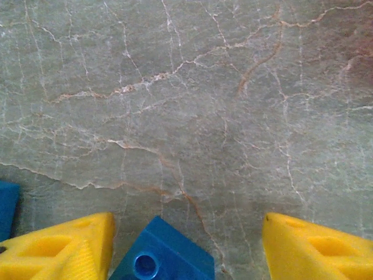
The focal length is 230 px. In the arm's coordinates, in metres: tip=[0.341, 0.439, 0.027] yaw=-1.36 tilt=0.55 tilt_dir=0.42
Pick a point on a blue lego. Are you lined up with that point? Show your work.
Blue lego: pixel (166, 254)
Where the gripper would land: (191, 219)
Offset right in the image ~ -0.005 m
Offset up in the image ~ -0.006 m
Image right, in the arm's axes = (cos(yaw), sin(yaw)) = (cos(-1.36), sin(-1.36)) = (0.209, -0.978)
Image up, in the arm's axes = (-sin(yaw), cos(yaw)) = (0.978, 0.209)
Move = offset right * image right + offset up * image up = -0.005 * (0.209, -0.978) + (-0.006) * (0.978, 0.209) = (-0.007, 0.004) m
Goal = tip + move = (0.341, 0.439) + (-0.007, 0.004) = (0.334, 0.443) m
Distance to move = sqrt((-0.007)**2 + 0.004**2) = 0.008 m
Lined up (within 0.02 m)? 0.008 < 0.02, so yes
